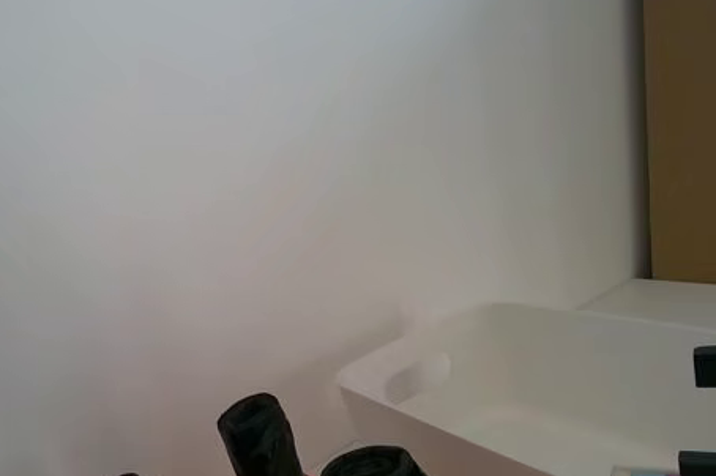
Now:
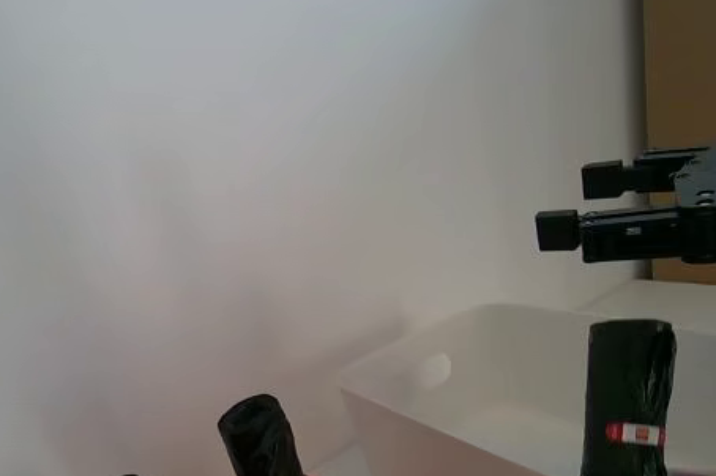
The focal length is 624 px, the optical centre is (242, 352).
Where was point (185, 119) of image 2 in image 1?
[184, 117]
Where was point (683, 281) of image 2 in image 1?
[684, 280]
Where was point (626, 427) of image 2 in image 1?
moved
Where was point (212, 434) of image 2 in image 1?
[212, 433]
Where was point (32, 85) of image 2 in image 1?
[31, 83]
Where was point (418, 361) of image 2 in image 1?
[418, 360]
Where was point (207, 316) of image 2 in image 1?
[207, 314]
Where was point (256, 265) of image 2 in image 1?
[256, 264]
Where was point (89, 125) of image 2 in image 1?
[88, 123]
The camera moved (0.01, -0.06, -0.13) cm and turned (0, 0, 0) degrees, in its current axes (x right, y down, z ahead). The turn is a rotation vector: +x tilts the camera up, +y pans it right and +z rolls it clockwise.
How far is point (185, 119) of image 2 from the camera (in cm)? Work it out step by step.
Match in image 1: (184, 117)
Lens distortion: small
With the camera's turn undone = (184, 117) rotated by (0, 0, 0) degrees = (184, 117)
Parallax in y = 117 - 119 = -2 px, too small to triangulate
Estimated depth ≈ 50.9 cm
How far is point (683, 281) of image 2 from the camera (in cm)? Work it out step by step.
Match in image 1: (684, 280)
Lens distortion: small
With the camera's turn undone = (684, 280) rotated by (0, 0, 0) degrees = (684, 280)
Parallax in x = 684 - 683 = 1 px, too small to triangulate
Estimated depth ≈ 78.2 cm
